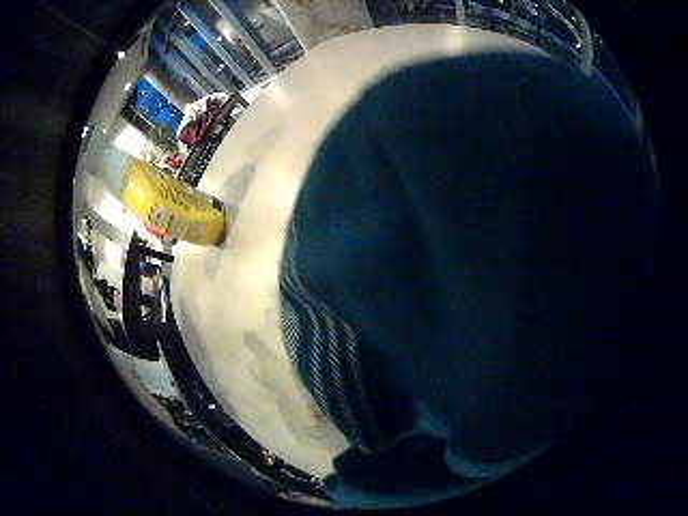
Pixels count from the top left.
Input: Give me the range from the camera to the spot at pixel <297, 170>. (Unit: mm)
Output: About 152mm.
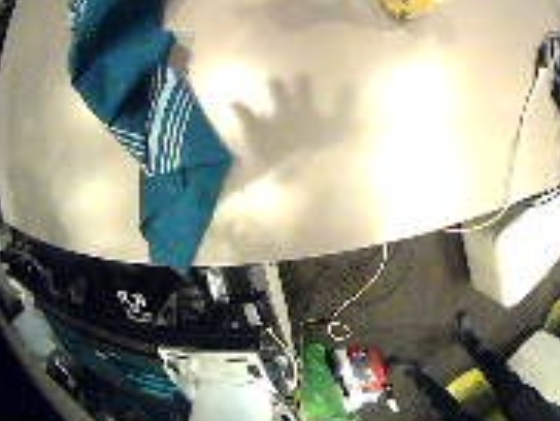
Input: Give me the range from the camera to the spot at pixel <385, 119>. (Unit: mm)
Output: About 250mm.
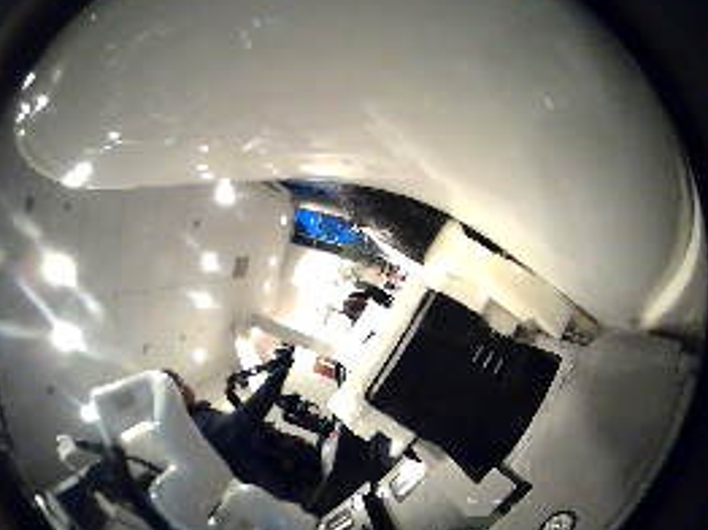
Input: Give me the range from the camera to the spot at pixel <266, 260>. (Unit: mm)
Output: About 5826mm.
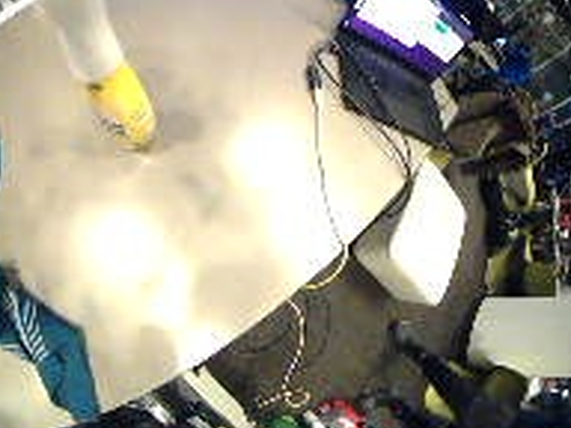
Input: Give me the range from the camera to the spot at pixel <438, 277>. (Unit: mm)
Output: About 1023mm.
